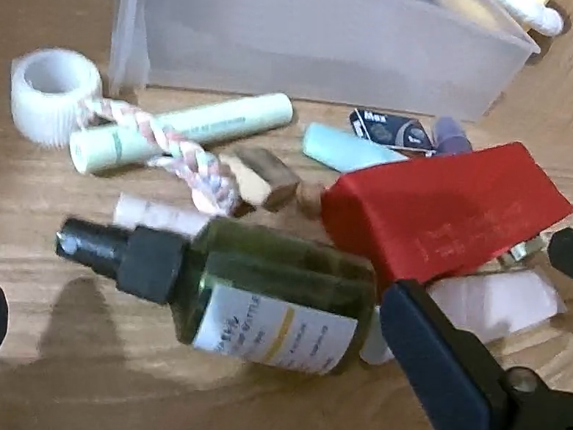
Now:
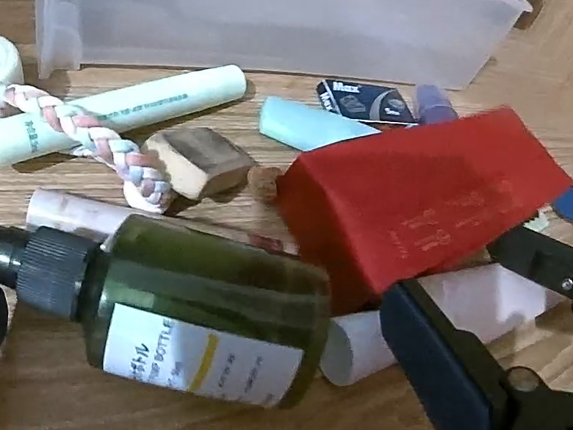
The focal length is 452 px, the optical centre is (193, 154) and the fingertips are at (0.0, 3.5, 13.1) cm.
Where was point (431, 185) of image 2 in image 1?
[451, 204]
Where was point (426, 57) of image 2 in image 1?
[444, 91]
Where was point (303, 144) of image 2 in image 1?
[341, 165]
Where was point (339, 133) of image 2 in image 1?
[372, 157]
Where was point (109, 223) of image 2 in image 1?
[190, 223]
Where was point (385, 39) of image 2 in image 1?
[408, 73]
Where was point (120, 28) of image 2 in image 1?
[182, 53]
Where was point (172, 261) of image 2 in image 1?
[257, 252]
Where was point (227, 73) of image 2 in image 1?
[276, 100]
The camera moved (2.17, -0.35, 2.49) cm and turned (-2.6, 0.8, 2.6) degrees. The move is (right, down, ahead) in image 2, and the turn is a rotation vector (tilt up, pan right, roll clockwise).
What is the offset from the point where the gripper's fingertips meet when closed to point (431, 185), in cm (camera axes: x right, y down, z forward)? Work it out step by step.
In image 1: (451, 204)
Lens distortion: too large to triangulate
Depth by eye ≈ 14.5 cm
Right of the camera ≈ 8.5 cm
Down from the camera ≈ 1.1 cm
Offset = (right, down, depth) − fingertips = (8.5, 1.1, 14.5) − (0.0, 3.5, 13.1) = (8.5, -2.4, 1.4) cm
If I closed now, would that point be between the fingertips? no
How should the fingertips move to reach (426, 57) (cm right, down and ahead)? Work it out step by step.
In image 1: (444, 91)
Lens distortion: too large to triangulate
Depth by eye ≈ 22.4 cm
Right of the camera ≈ 13.0 cm
Down from the camera ≈ -5.4 cm
Offset = (right, down, depth) − fingertips = (13.0, -5.4, 22.4) − (0.0, 3.5, 13.1) = (13.0, -8.9, 9.3) cm
If I closed now, would that point be between the fingertips? no
